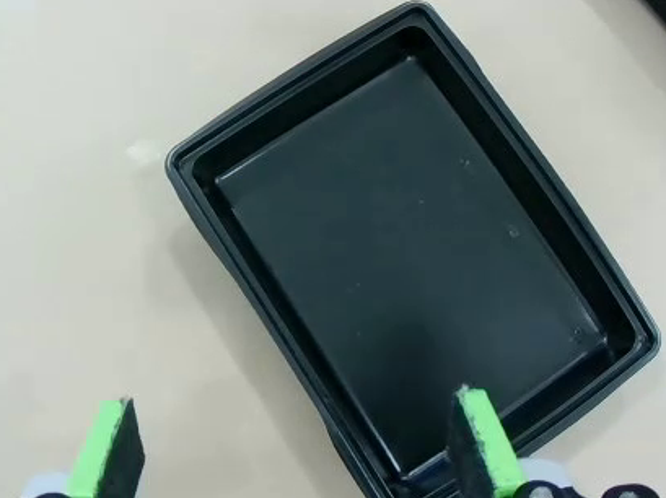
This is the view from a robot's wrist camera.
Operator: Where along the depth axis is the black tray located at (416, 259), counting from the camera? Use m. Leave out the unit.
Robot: 0.260
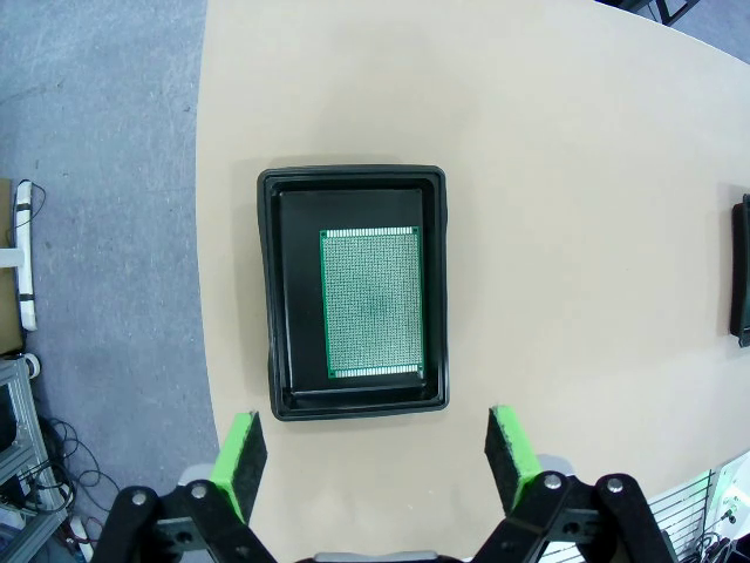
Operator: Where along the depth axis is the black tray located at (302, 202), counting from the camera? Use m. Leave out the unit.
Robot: 0.324
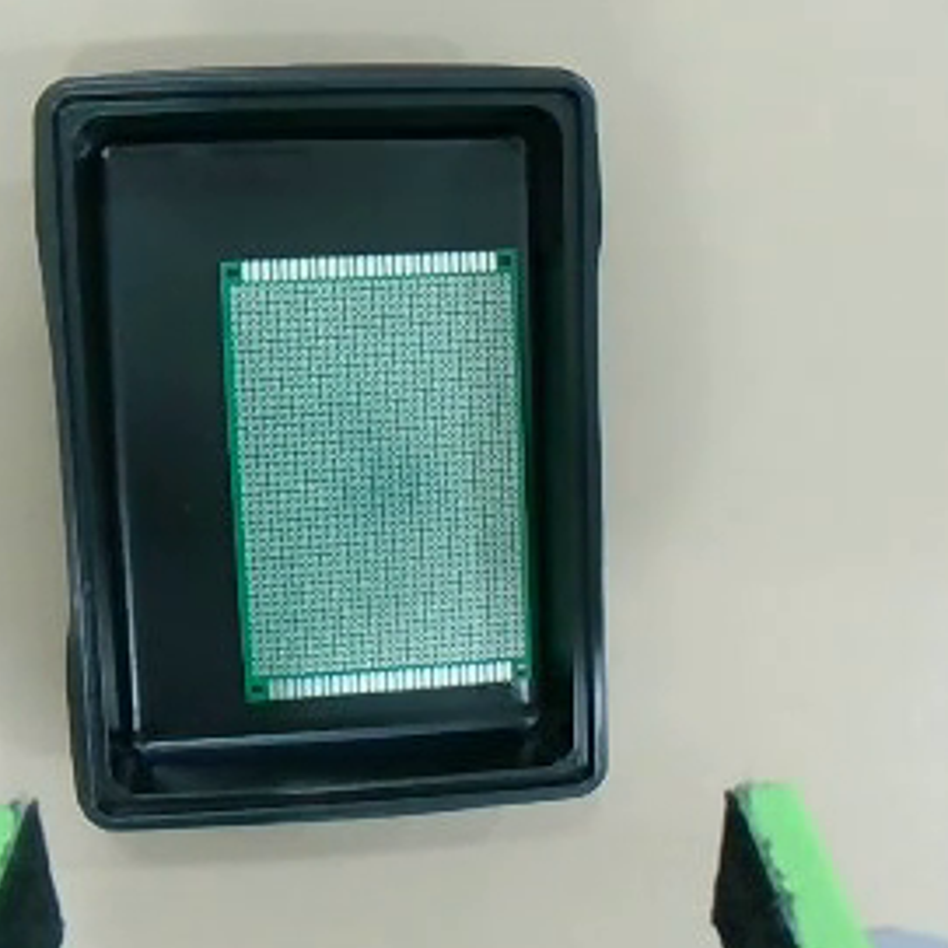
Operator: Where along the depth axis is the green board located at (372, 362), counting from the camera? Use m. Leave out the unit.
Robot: 0.336
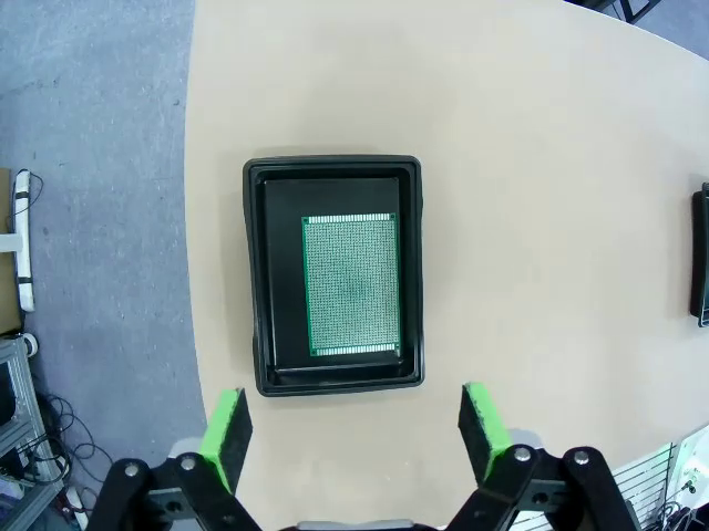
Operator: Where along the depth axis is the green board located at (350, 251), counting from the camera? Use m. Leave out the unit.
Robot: 0.335
